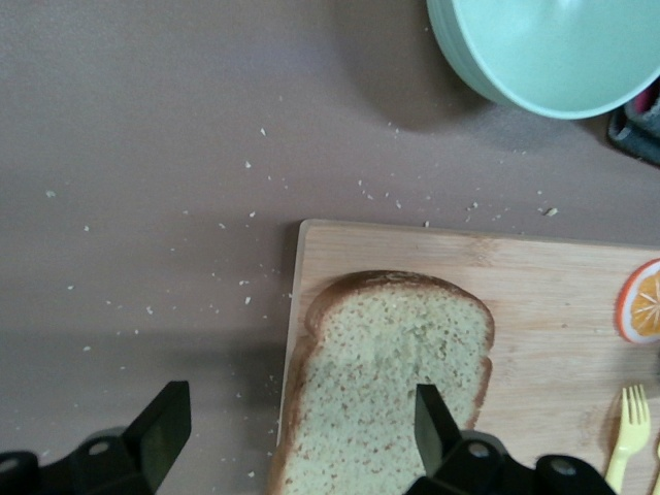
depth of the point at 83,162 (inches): 6.8
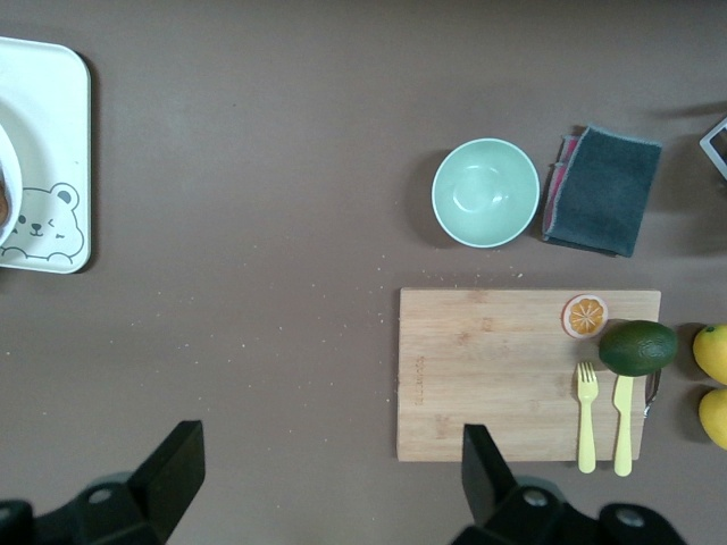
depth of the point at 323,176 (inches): 20.9
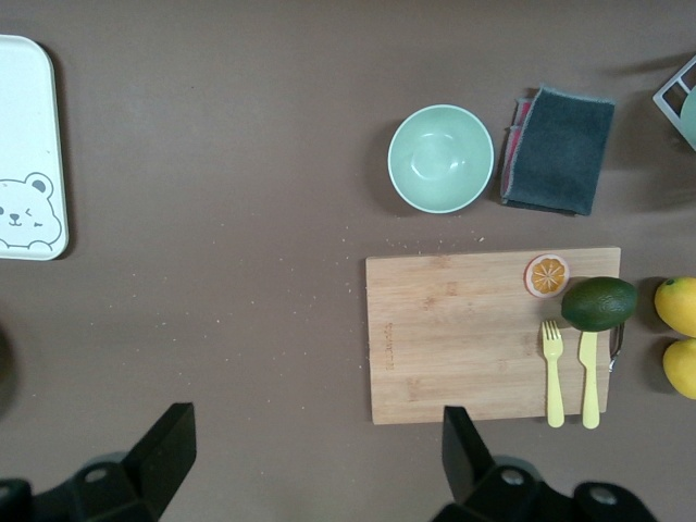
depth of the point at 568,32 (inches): 19.4
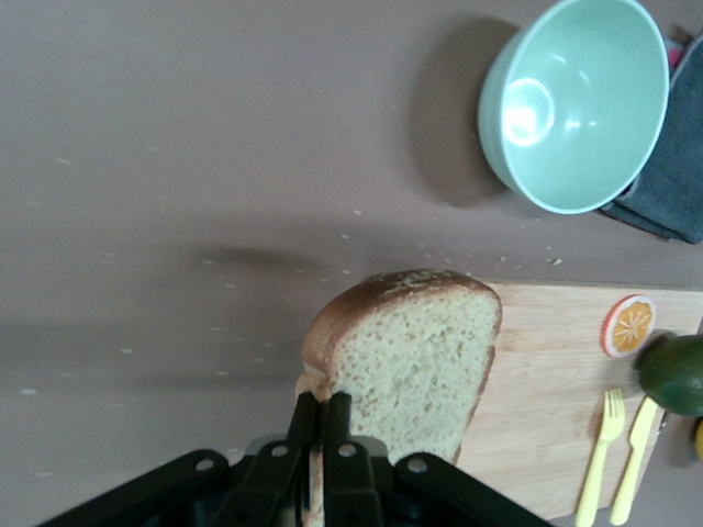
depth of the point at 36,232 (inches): 8.6
